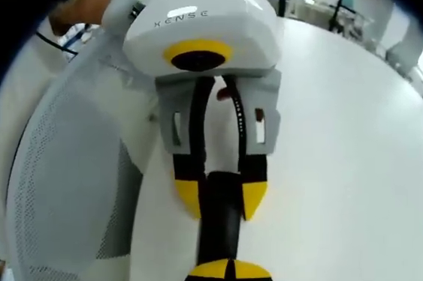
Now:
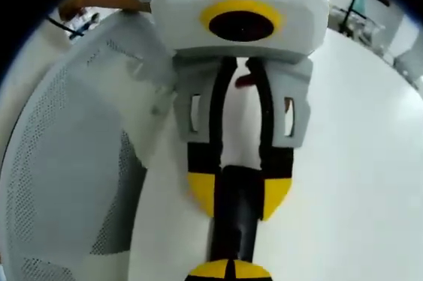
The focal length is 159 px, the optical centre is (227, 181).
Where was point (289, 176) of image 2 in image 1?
[264, 180]
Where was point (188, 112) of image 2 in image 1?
[171, 128]
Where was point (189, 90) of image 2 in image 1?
[171, 107]
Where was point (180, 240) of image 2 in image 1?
[174, 241]
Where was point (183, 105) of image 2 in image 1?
[167, 121]
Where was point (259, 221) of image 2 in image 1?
[242, 221]
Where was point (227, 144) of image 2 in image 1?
[211, 152]
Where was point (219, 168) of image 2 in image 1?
[203, 174]
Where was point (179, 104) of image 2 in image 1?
[163, 120]
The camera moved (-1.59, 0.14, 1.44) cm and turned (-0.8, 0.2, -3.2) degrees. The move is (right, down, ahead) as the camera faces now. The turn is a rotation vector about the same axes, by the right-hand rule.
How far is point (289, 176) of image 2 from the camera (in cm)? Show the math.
In image 1: (264, 180)
Lens distortion: small
Corrected for the turn = (264, 180) rotated by (0.8, -0.2, 3.2) degrees = (263, 180)
Parallax in x = 263 − 289 = -26 px
Pixels from centre = 263 − 227 = 36 px
Depth = (focal length × move right − pixels from centre × move ahead) ÷ parallax = (159 × (-1.59) − 36 × 1.44) ÷ (-26) = (-252.81 − 51.84) ÷ (-26) = -304.65 ÷ (-26) = 11.7 cm
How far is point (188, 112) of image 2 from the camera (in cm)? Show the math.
In image 1: (171, 128)
Lens distortion: too large to triangulate
Depth by eye ≈ 10.2 cm
